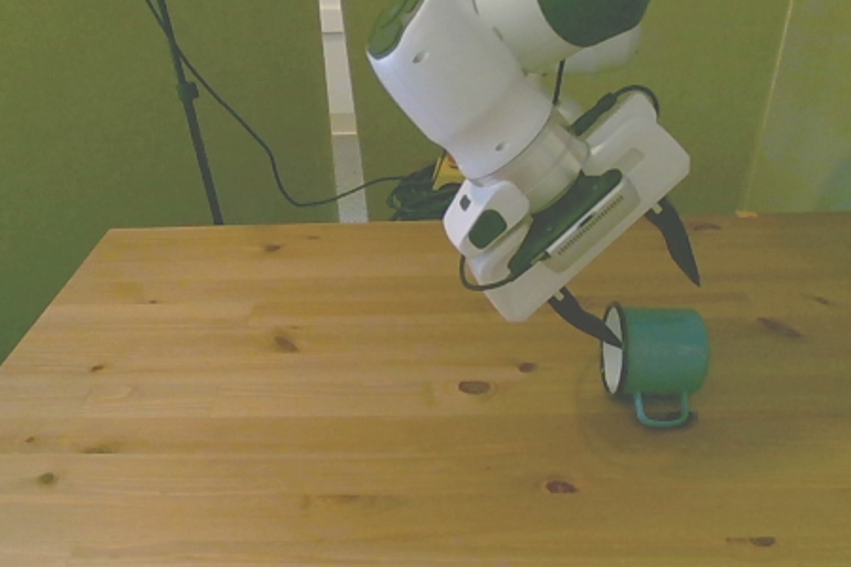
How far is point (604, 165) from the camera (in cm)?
58.3
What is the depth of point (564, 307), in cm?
63.7
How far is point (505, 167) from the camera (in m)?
0.545
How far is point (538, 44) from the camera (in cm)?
55.0
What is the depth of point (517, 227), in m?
0.580
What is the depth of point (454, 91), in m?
0.514
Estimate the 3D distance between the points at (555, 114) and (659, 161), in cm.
10.0
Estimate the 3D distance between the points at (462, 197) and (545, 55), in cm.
12.9
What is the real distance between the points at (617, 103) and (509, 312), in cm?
18.9
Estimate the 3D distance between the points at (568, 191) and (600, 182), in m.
0.035
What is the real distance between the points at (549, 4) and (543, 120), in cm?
7.9
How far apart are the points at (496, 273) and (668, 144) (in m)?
0.169
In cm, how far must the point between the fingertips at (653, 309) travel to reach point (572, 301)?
8.5
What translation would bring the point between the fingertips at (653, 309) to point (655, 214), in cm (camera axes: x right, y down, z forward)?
-1.3, -8.1, -5.1
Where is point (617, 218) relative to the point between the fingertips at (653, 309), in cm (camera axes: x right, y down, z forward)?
-4.8, -7.7, -6.4
